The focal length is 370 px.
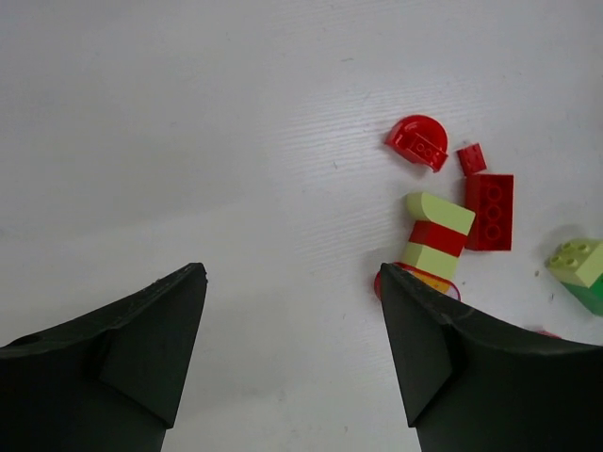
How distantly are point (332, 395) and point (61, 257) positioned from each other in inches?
9.73

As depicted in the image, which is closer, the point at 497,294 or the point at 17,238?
the point at 17,238

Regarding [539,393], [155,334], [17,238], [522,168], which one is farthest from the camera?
[522,168]

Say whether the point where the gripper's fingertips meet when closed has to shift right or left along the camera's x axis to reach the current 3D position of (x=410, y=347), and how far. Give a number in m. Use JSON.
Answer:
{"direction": "right", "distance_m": 0.037}

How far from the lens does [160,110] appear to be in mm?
289

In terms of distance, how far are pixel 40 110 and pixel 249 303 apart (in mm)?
220

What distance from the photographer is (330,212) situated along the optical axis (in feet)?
1.010

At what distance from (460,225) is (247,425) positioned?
240mm

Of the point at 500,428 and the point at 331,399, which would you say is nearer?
the point at 500,428

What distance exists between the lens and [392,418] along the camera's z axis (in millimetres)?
322

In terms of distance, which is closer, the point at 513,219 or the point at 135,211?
the point at 135,211

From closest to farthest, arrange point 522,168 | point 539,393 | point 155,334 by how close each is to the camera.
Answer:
point 539,393 < point 155,334 < point 522,168

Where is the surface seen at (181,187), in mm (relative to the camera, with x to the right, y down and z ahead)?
(-98, -35, 293)

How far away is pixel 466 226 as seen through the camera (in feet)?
0.949

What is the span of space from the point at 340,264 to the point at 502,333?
236 millimetres

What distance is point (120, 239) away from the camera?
11.40 inches

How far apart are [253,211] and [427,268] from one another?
0.476 feet

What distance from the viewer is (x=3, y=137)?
0.277 m

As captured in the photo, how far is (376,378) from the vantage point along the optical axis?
319mm

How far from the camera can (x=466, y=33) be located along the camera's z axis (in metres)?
0.314

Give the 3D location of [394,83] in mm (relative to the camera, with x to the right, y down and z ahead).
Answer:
(76, -125, 309)

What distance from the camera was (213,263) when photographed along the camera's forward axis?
0.299 meters

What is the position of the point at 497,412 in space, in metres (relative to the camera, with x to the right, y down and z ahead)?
(0.033, 0.031, 0.062)

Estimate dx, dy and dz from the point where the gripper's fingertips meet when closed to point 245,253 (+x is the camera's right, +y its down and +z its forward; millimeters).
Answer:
(-42, 2, 152)

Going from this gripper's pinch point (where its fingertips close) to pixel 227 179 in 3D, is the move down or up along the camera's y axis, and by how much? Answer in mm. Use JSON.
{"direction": "up", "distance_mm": 58}

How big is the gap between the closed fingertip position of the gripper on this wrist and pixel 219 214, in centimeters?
16.4

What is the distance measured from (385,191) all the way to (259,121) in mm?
119
